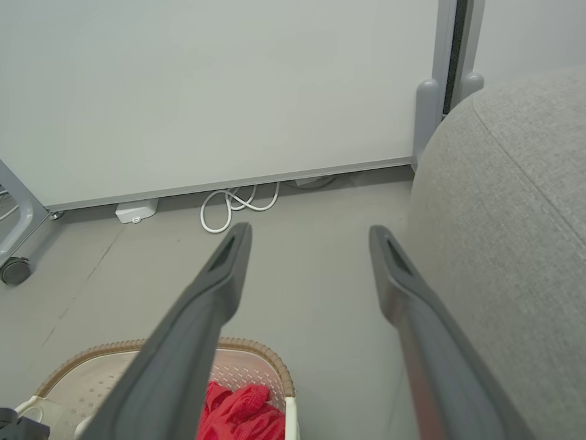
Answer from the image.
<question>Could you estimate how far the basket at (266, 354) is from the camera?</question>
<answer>30.9 cm</answer>
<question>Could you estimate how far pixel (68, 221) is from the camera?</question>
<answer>85.8 cm</answer>
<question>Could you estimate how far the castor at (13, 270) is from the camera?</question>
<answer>69.6 cm</answer>
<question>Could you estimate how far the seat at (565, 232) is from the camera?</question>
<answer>13.9 cm</answer>
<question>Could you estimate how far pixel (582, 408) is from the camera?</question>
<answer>10.9 cm</answer>
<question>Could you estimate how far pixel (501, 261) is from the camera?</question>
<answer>16.9 cm</answer>
